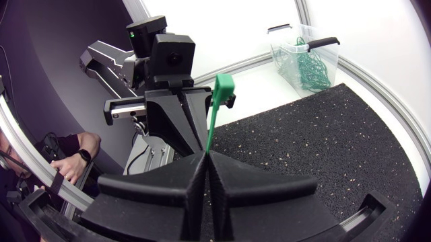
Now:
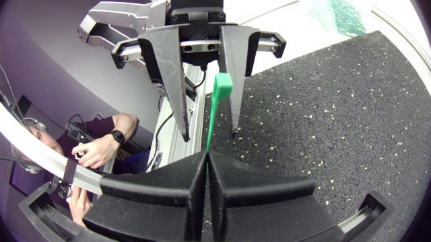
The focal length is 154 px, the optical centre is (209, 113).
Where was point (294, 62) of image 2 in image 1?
[258, 117]
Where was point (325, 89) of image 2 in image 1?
[282, 140]
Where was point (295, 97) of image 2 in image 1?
[254, 147]
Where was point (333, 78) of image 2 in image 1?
[290, 131]
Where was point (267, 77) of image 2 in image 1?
[232, 129]
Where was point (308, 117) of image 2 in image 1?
[264, 164]
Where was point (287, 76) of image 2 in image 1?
[250, 129]
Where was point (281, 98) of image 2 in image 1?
[242, 148]
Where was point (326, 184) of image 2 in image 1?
hidden
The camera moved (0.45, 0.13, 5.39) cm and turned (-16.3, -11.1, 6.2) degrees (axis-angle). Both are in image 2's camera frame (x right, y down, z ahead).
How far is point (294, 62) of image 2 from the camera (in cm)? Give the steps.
Same point in image 1: (258, 117)
Lens distortion: too large to triangulate
Depth: about 31.0 cm
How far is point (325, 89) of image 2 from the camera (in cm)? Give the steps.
Same point in image 1: (282, 140)
Lens distortion: too large to triangulate
Depth: about 23.1 cm
